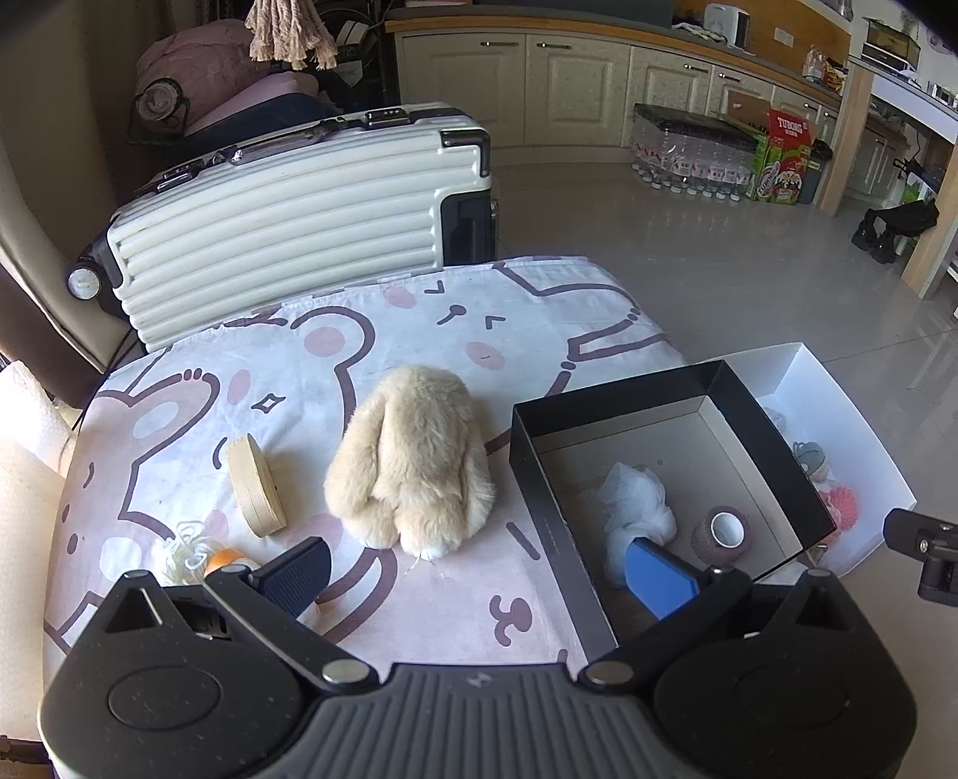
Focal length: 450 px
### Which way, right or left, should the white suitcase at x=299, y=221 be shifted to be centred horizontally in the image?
right

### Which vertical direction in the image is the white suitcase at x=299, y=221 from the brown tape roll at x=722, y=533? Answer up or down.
up

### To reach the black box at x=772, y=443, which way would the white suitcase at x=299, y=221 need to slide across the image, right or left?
right

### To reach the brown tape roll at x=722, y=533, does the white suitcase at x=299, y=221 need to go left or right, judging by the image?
right

